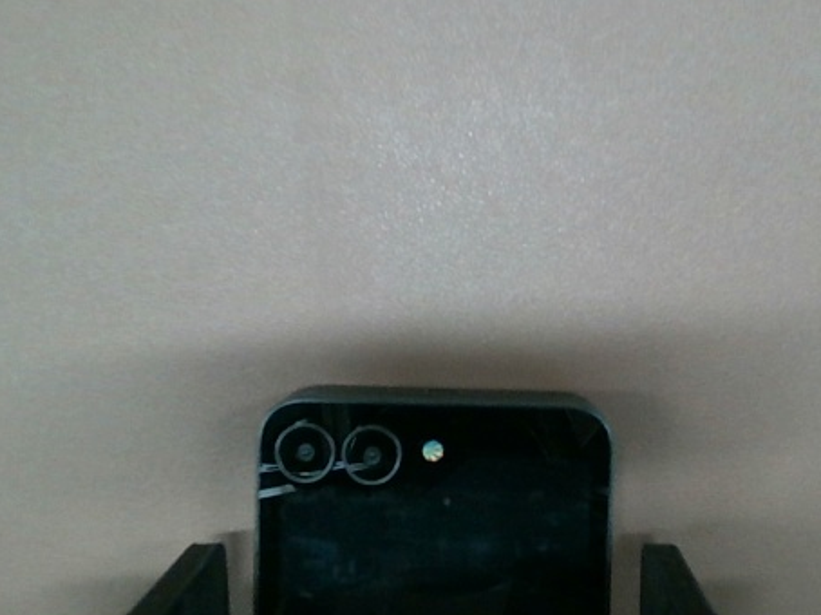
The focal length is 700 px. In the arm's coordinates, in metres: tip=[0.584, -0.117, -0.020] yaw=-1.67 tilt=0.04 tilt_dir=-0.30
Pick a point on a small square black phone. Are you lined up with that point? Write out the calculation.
Small square black phone: at (433, 559)
Where the gripper would land: (435, 560)
Offset right in the picture ~ 0.001 m
Offset up in the picture ~ 0.013 m
Picture right, in the arm's axes = (cos(yaw), sin(yaw)) = (cos(-1.67), sin(-1.67)) = (-0.099, -0.995)
Picture up, in the arm's axes = (-sin(yaw), cos(yaw)) = (0.995, -0.099)
Move = offset right * picture right + offset up * picture up = 0.001 * (-0.099, -0.995) + 0.013 * (0.995, -0.099) = (0.013, -0.002) m
Goal = tip + move = (0.584, -0.117) + (0.013, -0.002) = (0.597, -0.119) m
Distance to move = sqrt(0.013**2 + (-0.002)**2) = 0.013 m
Lined up (within 0.02 m)? 0.013 < 0.02, so yes
